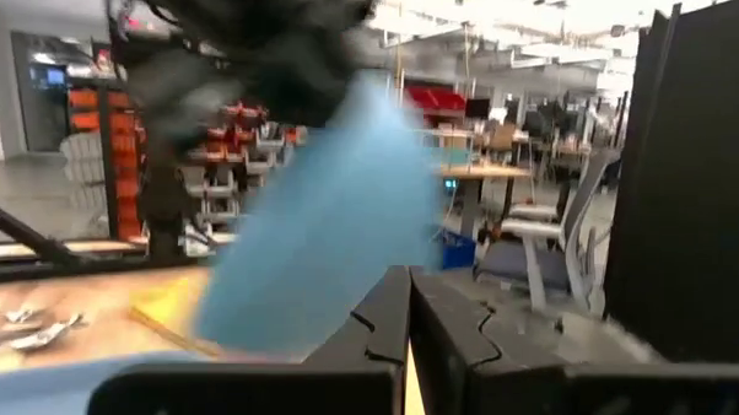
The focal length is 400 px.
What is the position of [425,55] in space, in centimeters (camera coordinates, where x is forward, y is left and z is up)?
(505.4, -70.5, 192.0)

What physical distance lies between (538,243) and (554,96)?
373.6 centimetres

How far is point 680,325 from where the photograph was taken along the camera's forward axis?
1.581m

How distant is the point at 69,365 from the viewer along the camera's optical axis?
0.386 metres

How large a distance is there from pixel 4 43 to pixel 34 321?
5.014 m

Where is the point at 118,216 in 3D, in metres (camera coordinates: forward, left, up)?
(2.538, 1.624, -0.059)

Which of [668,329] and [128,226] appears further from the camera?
[128,226]

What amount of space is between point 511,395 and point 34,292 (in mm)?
740

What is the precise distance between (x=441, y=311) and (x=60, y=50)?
5415 mm

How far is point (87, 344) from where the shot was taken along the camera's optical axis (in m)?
0.460

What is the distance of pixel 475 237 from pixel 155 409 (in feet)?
11.943

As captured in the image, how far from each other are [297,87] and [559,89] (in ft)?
18.578

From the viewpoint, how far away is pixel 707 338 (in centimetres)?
148.6

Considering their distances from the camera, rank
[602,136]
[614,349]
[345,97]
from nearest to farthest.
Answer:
1. [345,97]
2. [614,349]
3. [602,136]

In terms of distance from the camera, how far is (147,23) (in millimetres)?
207

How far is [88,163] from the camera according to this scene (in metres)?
2.473

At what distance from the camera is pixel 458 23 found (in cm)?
493.2

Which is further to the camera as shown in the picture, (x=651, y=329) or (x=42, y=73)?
(x=42, y=73)

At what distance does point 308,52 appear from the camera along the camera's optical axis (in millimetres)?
210

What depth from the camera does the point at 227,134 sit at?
2.467 meters

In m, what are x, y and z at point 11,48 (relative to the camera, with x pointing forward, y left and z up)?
(3.946, 3.588, 1.594)

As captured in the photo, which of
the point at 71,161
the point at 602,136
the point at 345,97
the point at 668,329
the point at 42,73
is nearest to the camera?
the point at 345,97

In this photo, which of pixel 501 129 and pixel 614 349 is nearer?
pixel 614 349
